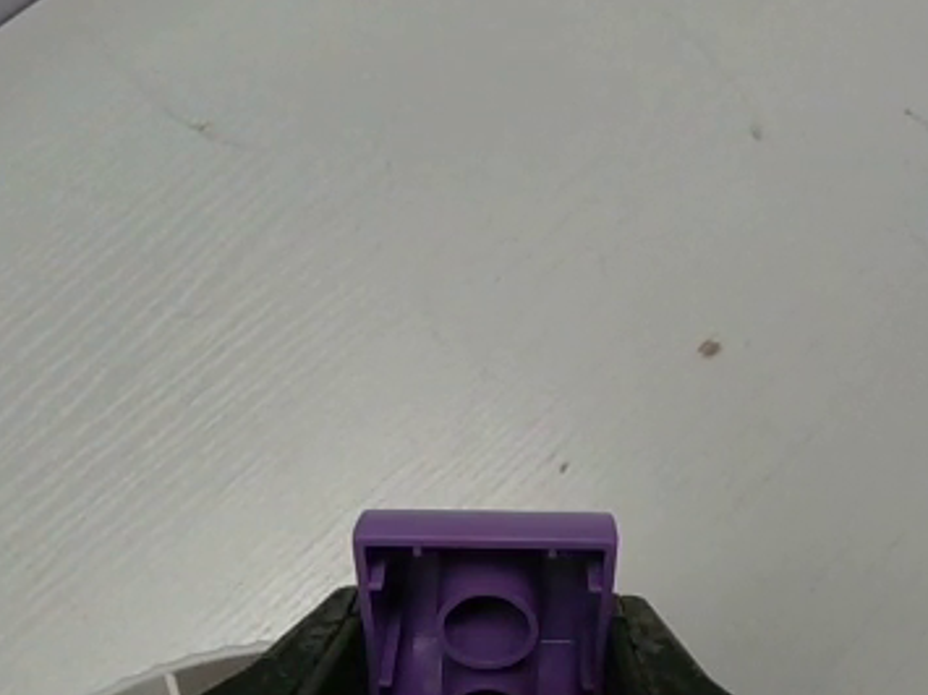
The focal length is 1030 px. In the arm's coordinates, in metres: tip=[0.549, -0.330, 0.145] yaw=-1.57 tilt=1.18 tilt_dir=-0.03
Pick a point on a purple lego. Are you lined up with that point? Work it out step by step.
Purple lego: at (487, 604)
Where the gripper would land, going straight down: (492, 614)
Error right in the picture: about -0.001 m
Error up in the picture: about -0.002 m
Picture right, in the arm's axes = (cos(yaw), sin(yaw)) = (cos(-1.57), sin(-1.57)) = (0.001, -1.000)
Picture up, in the arm's axes = (-sin(yaw), cos(yaw)) = (1.000, 0.001)
Move = error right * picture right + error up * picture up = -0.001 * (0.001, -1.000) + (-0.002) * (1.000, 0.001) = (-0.002, 0.001) m
New position = tip + move = (0.549, -0.330) + (-0.002, 0.001) = (0.547, -0.329) m
Length of the move = sqrt((-0.002)^2 + 0.001^2) = 0.002 m
Lined up (within 0.02 m)? 0.002 < 0.02, so yes
